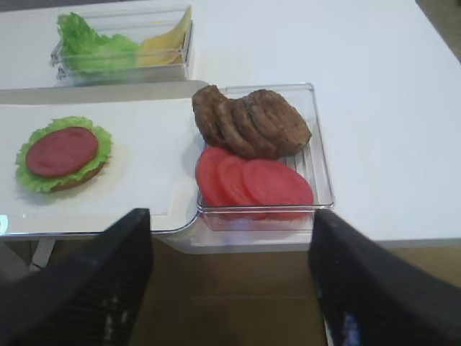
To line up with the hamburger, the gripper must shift left.
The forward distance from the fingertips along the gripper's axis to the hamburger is 0.30 m.
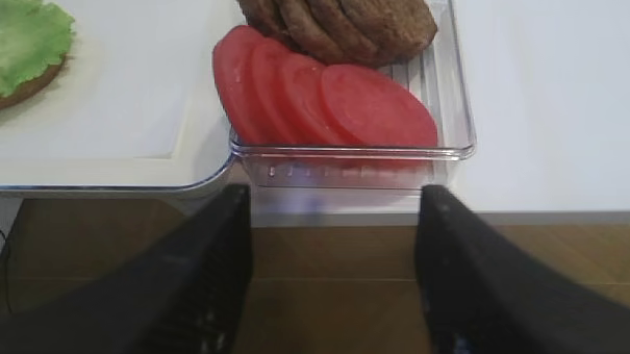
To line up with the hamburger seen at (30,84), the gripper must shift left.
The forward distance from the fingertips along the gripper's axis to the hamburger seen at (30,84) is 0.22 m.
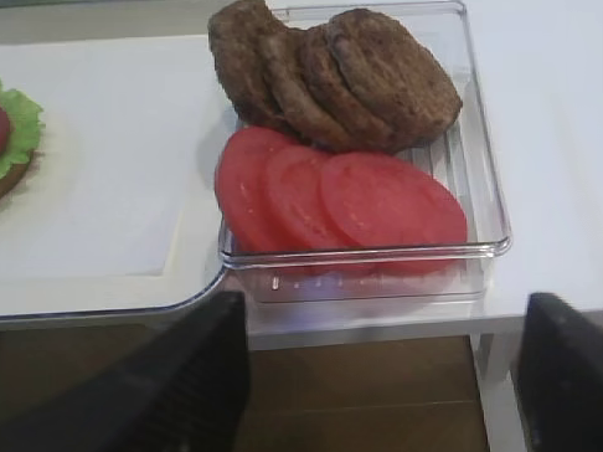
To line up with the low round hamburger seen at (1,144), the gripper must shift left.
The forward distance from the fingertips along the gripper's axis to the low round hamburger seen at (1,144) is 0.23 m.
